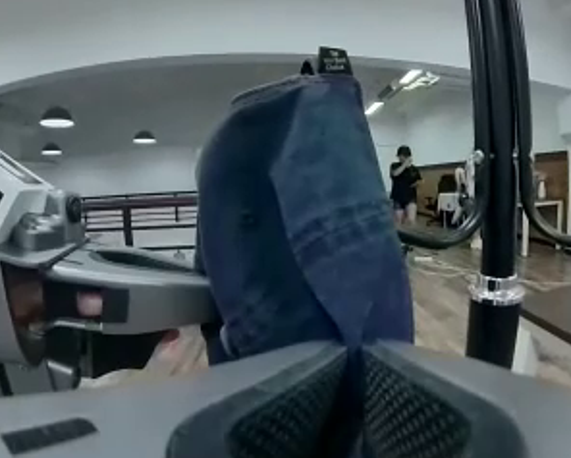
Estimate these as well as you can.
### Which is the far one, the coat stand at (494, 60) or the surface at (128, 337)?
The coat stand at (494, 60)

### Find the depth of the surface at (425, 55).
Approx. 2120 mm

### How far from the camera would you say the surface at (452, 142) is?
Approx. 4242 mm

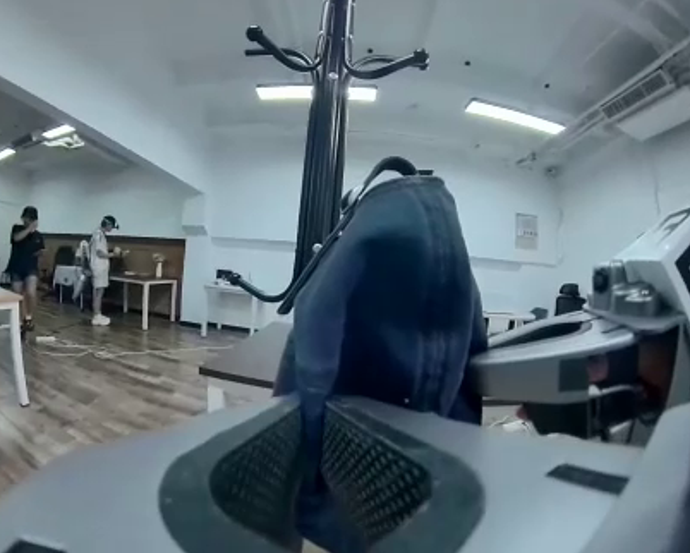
### Which is the far one, the surface at (86, 260) or the coat stand at (335, 83)?
The surface at (86, 260)

### Find the depth of the surface at (469, 205).
Approx. 3529 mm

### How far from the camera would you say the surface at (376, 45) is?
Approx. 2108 mm

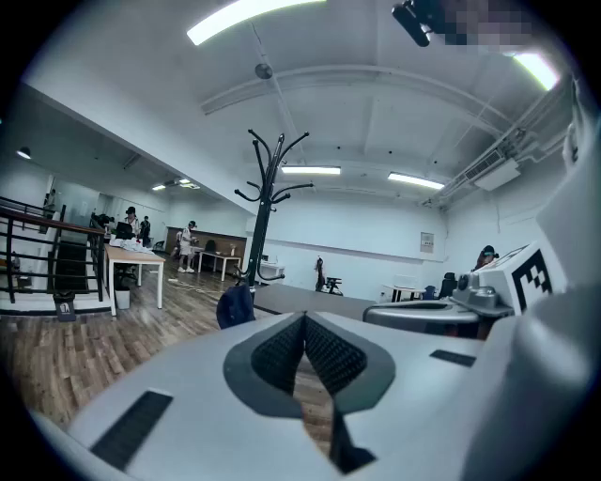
### Which is the far one, the stand at (264, 206) or the surface at (383, 294)?
The surface at (383, 294)

### Find the depth of the surface at (365, 225).
Approx. 3498 mm

### How far from the camera would you say the surface at (207, 175) is?
Approx. 2296 mm

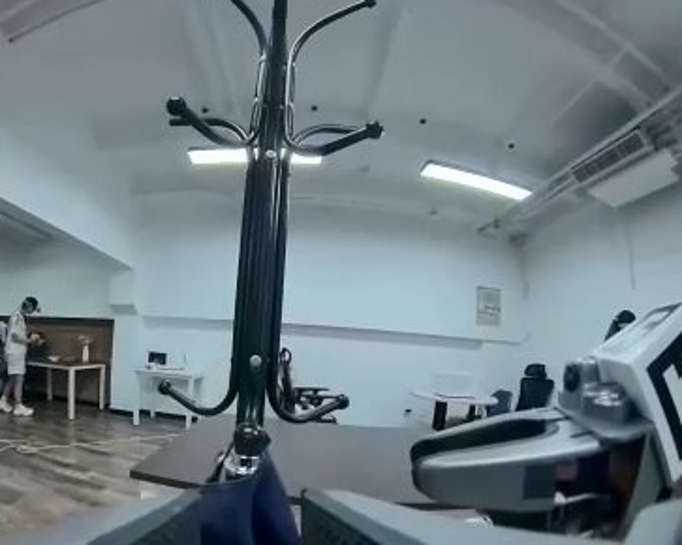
### Find the depth of the surface at (500, 292).
Approx. 4101 mm

### How far from the camera would you say the surface at (98, 329) is?
Approx. 2967 mm

